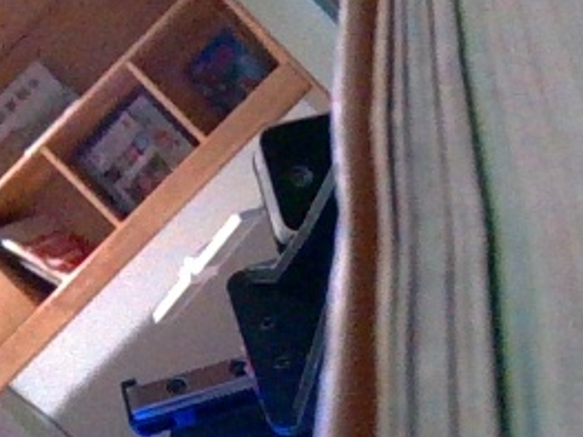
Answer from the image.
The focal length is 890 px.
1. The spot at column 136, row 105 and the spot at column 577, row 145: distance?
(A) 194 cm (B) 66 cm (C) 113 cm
A
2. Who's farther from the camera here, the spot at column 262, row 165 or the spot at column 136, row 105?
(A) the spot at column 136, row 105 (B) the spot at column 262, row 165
A
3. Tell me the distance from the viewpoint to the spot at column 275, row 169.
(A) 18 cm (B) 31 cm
B
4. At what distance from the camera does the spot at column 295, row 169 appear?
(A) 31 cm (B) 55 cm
A
